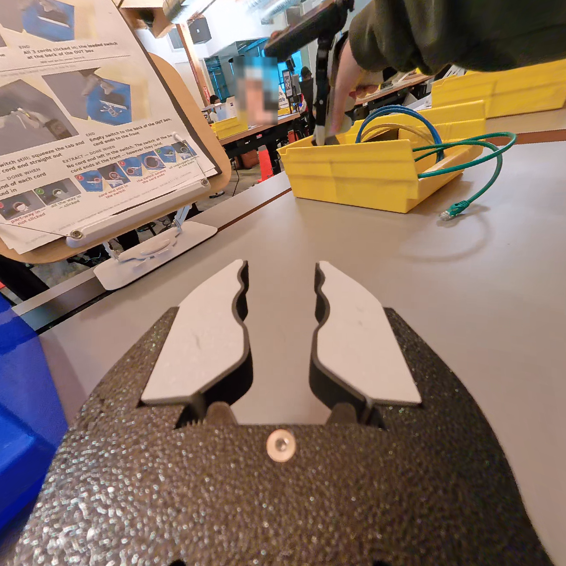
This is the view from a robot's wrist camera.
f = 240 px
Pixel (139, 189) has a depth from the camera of 34.8 cm.
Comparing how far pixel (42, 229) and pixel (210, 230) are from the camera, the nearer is pixel (42, 229).
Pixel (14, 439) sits 14.1 cm from the camera.
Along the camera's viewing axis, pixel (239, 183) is 392.4 cm out.
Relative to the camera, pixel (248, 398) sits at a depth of 18.7 cm.
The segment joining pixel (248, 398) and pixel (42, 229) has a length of 32.7 cm.
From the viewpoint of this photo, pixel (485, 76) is 58.6 cm away.
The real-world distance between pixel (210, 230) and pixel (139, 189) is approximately 15.9 cm.
